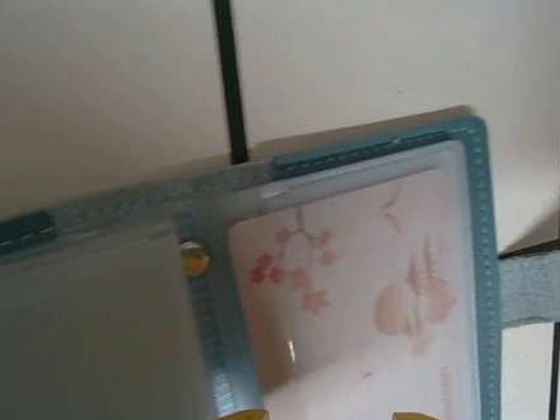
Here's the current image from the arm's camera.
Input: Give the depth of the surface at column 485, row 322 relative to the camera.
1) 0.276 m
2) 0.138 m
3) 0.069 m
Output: 2) 0.138 m
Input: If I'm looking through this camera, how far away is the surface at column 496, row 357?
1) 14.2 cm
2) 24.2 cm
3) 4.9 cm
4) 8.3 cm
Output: 1) 14.2 cm
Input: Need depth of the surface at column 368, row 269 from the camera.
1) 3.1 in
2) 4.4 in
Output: 2) 4.4 in
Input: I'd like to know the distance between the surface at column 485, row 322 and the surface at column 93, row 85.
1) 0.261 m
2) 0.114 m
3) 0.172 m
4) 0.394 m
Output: 2) 0.114 m
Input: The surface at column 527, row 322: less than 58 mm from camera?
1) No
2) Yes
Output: 1) No
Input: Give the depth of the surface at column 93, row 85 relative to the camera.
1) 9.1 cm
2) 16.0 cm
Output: 1) 9.1 cm
